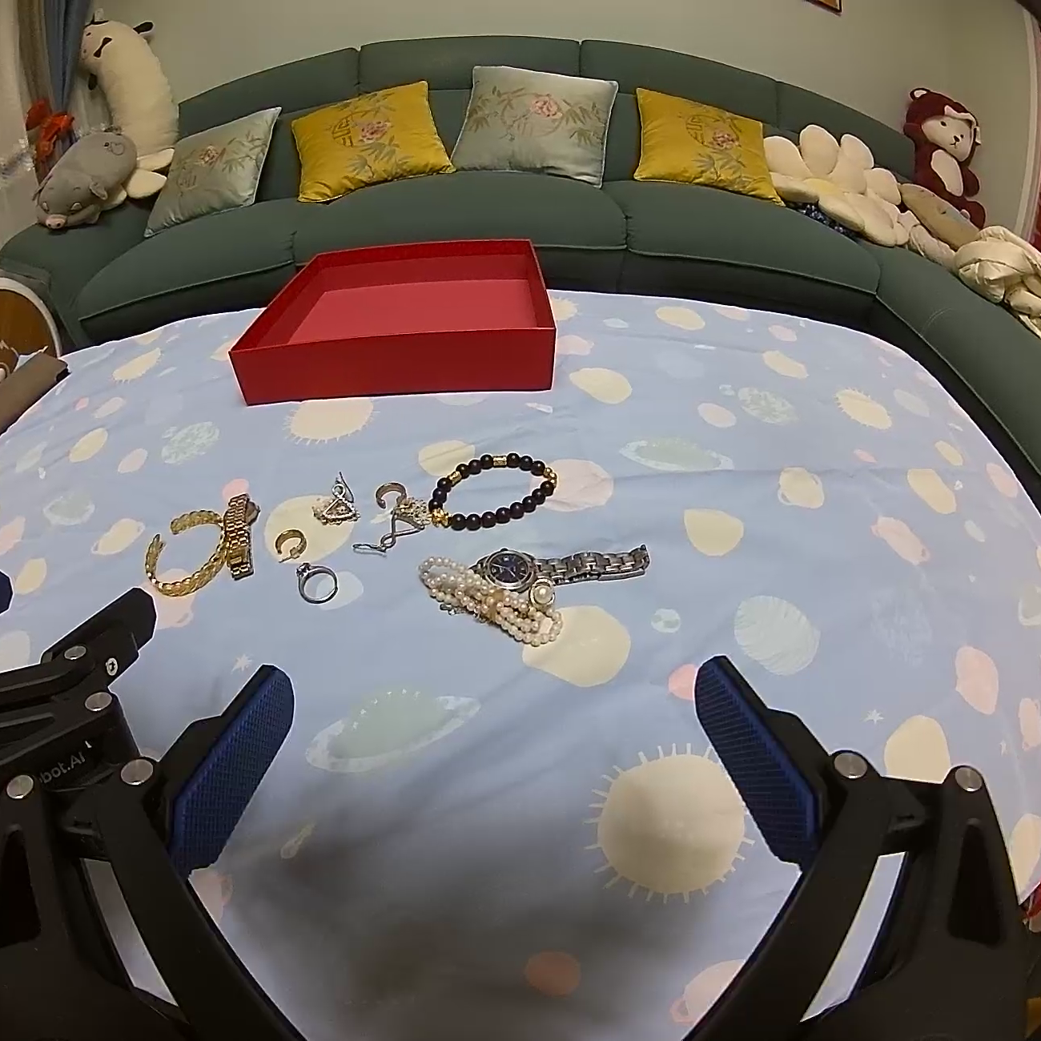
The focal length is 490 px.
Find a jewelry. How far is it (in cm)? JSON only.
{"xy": [473, 522], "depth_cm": 25.7}
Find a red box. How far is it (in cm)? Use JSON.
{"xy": [424, 315], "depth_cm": 43.9}
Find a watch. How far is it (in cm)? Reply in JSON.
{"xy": [518, 572], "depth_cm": 23.3}
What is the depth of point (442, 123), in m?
1.077
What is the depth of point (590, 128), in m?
0.991
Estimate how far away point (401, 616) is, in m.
0.222
